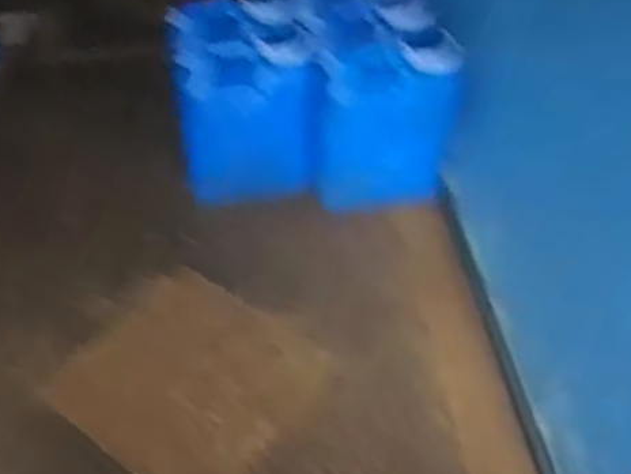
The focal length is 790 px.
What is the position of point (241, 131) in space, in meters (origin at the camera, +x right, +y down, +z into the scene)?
(-0.183, -0.248, 1.929)

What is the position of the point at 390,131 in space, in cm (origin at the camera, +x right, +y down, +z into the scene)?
(16.5, -23.6, 189.2)

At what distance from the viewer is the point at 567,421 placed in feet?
5.023

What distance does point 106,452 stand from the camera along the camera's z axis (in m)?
1.535

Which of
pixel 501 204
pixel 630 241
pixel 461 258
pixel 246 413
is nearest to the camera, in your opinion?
pixel 630 241

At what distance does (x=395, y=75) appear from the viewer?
1.821 meters

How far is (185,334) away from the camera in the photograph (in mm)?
1709

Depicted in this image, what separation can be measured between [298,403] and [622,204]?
711mm

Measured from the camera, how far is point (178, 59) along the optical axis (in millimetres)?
1928

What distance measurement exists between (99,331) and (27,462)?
0.328 metres

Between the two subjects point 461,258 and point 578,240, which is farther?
point 461,258

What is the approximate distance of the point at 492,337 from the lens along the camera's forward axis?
179.2 centimetres

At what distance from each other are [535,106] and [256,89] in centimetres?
61.2

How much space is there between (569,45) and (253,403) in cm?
93.7

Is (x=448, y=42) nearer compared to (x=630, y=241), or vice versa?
(x=630, y=241)

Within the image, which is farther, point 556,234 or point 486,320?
point 486,320

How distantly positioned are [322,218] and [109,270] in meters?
0.563

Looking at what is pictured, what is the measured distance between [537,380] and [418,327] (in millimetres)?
287

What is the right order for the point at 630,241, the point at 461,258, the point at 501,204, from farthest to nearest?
1. the point at 461,258
2. the point at 501,204
3. the point at 630,241

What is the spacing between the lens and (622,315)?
144.6 cm

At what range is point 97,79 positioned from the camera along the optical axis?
1.738m

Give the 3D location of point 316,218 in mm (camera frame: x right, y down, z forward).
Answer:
(-4, -43, 2075)

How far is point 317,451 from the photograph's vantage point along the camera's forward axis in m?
1.561
